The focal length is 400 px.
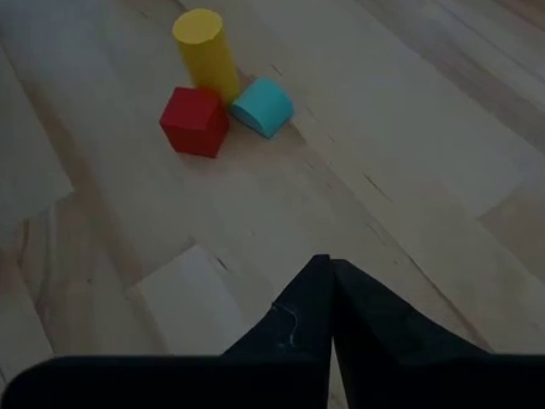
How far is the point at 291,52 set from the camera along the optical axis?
30.0cm

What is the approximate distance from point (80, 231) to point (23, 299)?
47 millimetres

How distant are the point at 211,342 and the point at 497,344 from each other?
14.8cm

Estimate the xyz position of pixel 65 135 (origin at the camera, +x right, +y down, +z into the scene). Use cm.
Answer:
(-14.4, -4.8, 28.6)

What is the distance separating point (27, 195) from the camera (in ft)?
0.874

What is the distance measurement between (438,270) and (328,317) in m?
0.167

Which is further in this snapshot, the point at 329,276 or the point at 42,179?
the point at 42,179

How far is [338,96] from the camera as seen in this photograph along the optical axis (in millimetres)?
277

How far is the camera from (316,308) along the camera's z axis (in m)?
0.074

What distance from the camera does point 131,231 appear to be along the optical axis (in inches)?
9.72

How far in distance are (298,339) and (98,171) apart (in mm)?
242

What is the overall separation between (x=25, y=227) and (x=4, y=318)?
0.055 m

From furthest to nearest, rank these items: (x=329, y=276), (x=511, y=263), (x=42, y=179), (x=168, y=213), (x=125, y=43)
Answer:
(x=125, y=43)
(x=42, y=179)
(x=168, y=213)
(x=511, y=263)
(x=329, y=276)

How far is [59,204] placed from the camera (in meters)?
0.261

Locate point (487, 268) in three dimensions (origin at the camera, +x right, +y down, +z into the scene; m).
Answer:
(0.119, 0.035, 0.213)

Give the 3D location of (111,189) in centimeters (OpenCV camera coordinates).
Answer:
(-10.3, -0.9, 26.2)

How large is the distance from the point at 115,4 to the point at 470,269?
34.5cm

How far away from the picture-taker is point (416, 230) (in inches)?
8.95

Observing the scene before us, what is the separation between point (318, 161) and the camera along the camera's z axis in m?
0.255

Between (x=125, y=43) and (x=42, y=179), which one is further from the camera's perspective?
(x=125, y=43)

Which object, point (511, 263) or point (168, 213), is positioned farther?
point (168, 213)

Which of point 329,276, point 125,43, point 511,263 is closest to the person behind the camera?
point 329,276

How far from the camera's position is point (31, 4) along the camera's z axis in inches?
14.09
